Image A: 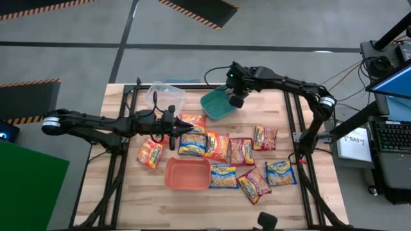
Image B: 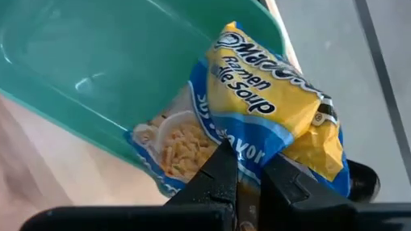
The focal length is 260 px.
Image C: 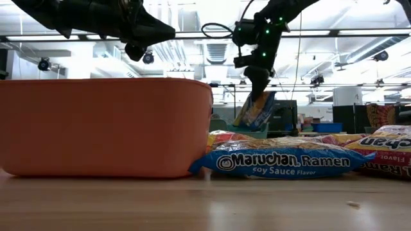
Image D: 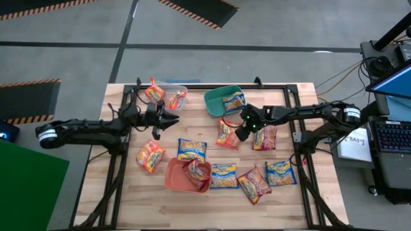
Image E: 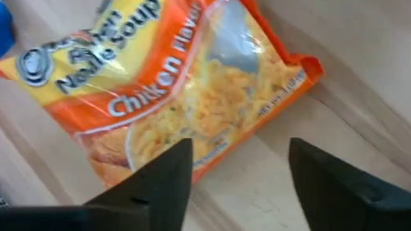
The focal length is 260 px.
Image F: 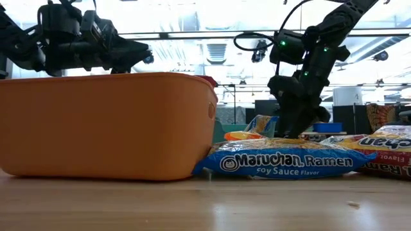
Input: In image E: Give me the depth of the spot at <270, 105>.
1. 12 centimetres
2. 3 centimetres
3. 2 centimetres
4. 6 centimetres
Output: 1.
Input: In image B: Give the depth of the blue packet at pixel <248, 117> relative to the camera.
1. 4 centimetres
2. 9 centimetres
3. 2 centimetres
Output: 2.
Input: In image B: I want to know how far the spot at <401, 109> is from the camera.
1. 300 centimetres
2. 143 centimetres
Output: 2.
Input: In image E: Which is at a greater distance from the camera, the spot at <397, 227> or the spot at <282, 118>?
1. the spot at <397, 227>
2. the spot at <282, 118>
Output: 2.
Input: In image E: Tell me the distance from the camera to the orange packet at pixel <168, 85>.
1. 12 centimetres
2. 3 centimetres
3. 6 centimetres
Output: 1.
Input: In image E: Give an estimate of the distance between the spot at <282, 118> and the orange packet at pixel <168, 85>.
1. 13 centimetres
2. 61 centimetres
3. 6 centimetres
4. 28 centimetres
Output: 3.
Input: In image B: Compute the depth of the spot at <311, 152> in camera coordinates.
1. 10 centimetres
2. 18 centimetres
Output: 1.
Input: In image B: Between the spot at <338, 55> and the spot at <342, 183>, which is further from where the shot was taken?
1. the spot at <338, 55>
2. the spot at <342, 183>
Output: 1.
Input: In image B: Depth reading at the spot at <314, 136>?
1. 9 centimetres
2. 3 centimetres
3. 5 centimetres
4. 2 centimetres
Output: 1.
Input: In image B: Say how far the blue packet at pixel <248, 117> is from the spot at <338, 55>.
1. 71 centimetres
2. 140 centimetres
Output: 2.
